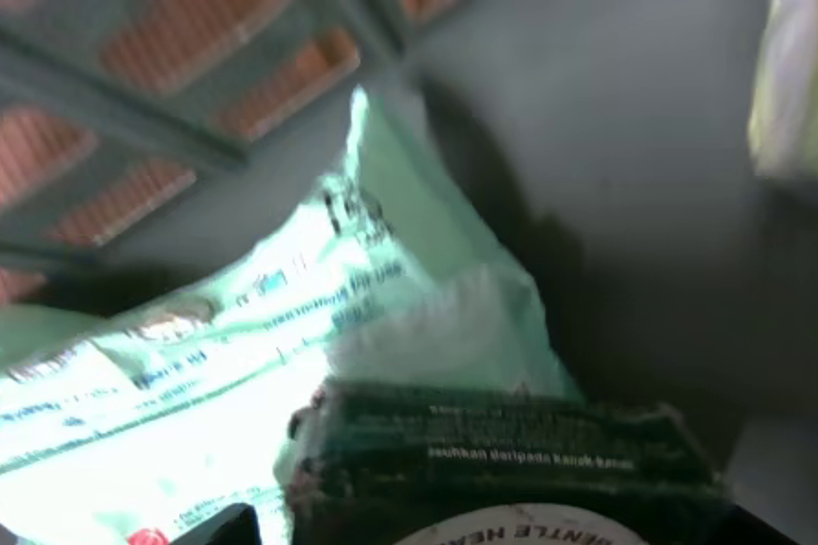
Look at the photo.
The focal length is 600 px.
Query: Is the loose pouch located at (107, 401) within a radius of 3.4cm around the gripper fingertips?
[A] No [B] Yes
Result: A
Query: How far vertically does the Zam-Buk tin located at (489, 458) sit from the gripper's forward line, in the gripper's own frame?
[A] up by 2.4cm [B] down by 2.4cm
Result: A
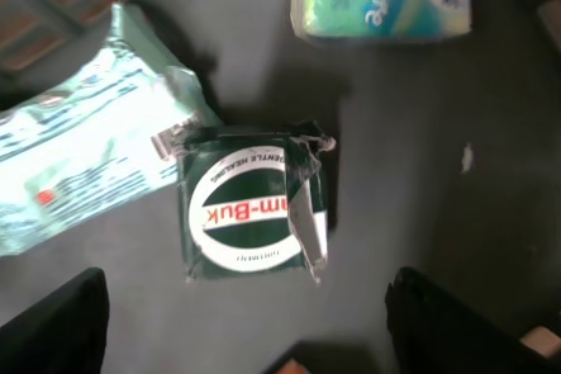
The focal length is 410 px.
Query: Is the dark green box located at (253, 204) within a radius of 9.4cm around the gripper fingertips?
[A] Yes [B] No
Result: A
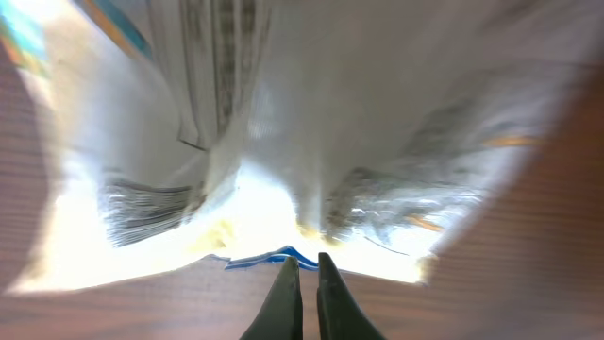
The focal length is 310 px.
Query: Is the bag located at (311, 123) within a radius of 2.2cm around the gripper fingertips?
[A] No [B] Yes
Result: A
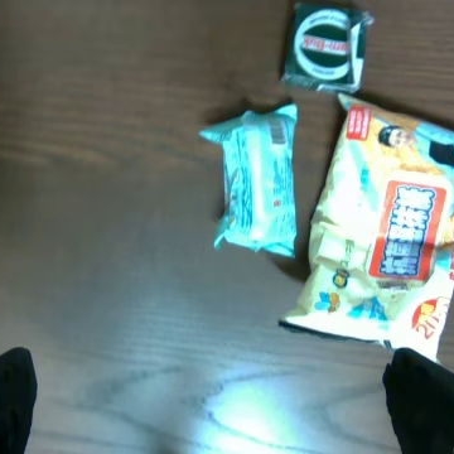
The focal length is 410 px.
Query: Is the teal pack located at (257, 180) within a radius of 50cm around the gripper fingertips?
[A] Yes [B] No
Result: A
